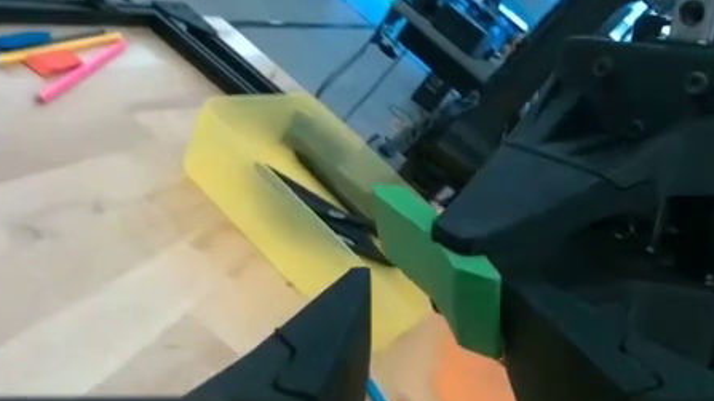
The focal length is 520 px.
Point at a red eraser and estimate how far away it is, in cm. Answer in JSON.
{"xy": [53, 63], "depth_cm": 44.0}
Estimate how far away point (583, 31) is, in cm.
47.1
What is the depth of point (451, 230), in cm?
10.4
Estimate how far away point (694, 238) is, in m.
0.15
